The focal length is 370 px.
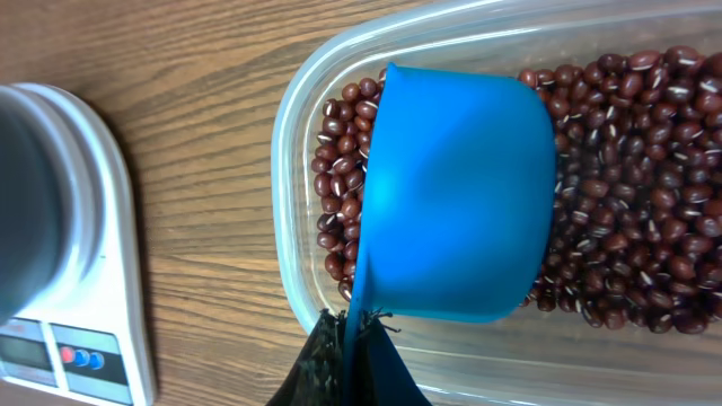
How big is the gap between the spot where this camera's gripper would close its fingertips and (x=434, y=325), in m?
0.102

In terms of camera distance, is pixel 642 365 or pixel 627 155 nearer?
pixel 627 155

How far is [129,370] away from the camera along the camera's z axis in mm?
236

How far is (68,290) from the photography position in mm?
226

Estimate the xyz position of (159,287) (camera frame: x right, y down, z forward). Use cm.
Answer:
(-13.3, 5.8, 24.4)

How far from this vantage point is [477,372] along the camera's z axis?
18.0cm

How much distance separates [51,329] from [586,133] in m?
0.340

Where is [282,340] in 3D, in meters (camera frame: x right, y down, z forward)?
(-0.044, 0.082, 0.215)

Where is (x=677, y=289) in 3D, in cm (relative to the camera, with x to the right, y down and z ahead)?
(10.2, 2.8, 11.6)

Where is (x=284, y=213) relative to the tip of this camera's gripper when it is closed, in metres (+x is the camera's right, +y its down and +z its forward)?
(-0.024, -0.031, 0.028)

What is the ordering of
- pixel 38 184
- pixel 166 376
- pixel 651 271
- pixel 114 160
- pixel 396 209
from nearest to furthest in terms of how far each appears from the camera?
pixel 396 209 → pixel 651 271 → pixel 38 184 → pixel 114 160 → pixel 166 376

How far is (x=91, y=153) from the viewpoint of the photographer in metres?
0.216

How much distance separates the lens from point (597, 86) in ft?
0.413

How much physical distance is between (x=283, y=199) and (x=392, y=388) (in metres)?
0.077

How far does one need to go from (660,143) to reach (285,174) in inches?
4.79

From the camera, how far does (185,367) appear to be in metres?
0.243

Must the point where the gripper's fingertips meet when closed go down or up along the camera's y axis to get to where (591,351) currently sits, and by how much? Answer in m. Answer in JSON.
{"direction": "down", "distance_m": 0.032}

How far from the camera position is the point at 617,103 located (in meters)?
0.122

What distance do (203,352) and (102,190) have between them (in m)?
0.119

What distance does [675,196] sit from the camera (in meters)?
0.116

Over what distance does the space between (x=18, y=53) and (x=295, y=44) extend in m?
0.228

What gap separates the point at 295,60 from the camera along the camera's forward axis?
19.5 cm

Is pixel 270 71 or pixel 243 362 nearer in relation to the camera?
pixel 270 71

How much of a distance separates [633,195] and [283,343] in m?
0.186

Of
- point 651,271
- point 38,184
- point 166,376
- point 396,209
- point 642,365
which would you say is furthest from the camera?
point 166,376

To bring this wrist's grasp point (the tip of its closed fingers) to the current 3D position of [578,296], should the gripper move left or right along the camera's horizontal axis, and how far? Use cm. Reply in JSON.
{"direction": "right", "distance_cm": 8.1}

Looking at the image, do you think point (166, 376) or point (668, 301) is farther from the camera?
point (166, 376)
